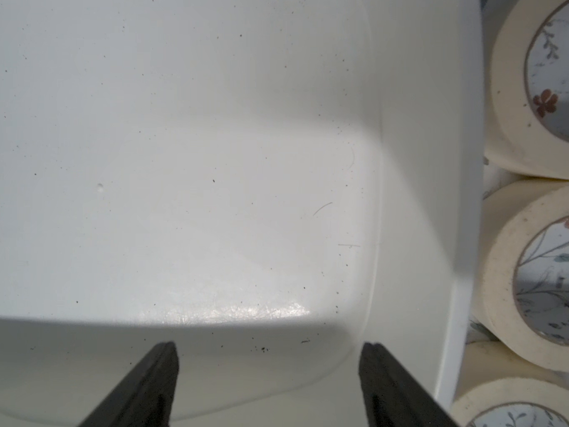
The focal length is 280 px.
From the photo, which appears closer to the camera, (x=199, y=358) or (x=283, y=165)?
(x=283, y=165)

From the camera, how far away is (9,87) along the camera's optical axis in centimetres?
20.7

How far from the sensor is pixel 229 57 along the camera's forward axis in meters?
0.20

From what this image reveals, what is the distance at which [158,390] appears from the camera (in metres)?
0.08

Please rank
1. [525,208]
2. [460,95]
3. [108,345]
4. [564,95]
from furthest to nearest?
[108,345] → [564,95] → [525,208] → [460,95]

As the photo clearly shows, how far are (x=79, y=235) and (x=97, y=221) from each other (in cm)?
2.1

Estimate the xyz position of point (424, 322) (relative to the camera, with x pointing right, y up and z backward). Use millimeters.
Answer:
(71, -51, -149)

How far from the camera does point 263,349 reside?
0.776 ft

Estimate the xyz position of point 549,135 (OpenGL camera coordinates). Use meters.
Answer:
(0.157, 0.043, -0.171)

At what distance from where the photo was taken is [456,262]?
129 millimetres

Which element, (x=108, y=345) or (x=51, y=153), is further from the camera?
(x=108, y=345)

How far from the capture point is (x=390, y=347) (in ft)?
0.60

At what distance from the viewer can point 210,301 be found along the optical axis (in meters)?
0.23

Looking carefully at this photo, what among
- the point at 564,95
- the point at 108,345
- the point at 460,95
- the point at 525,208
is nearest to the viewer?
the point at 460,95

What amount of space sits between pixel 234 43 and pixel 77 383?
0.28 metres

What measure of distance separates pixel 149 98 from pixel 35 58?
9.5cm

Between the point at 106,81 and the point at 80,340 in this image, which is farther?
the point at 80,340

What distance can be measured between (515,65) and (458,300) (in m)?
0.13

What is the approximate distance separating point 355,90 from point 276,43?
0.214 ft

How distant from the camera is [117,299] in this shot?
9.23 inches

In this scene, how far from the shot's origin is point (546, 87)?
0.655ft

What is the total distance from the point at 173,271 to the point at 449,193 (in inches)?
7.88

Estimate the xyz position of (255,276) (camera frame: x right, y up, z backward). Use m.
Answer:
(-0.024, -0.047, -0.226)
